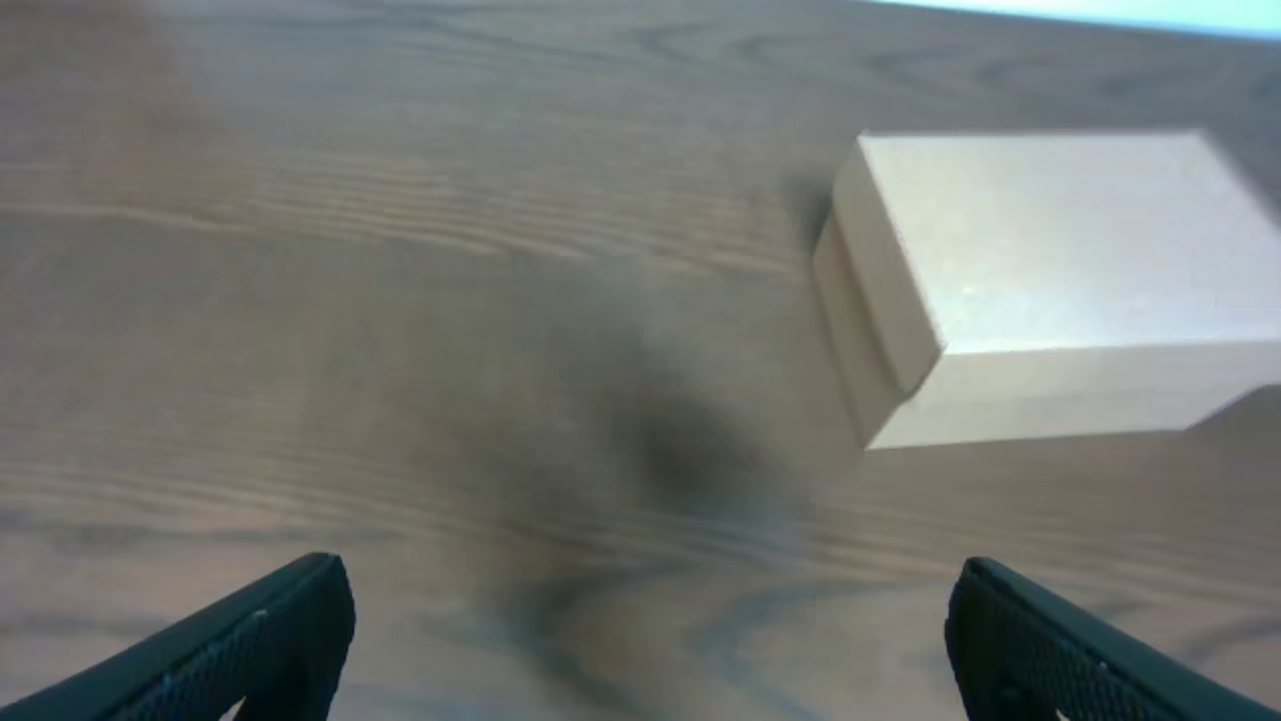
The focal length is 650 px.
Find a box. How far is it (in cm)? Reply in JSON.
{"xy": [1047, 267], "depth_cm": 28.7}
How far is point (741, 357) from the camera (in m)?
0.38
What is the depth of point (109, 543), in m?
0.30
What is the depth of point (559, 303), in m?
0.39
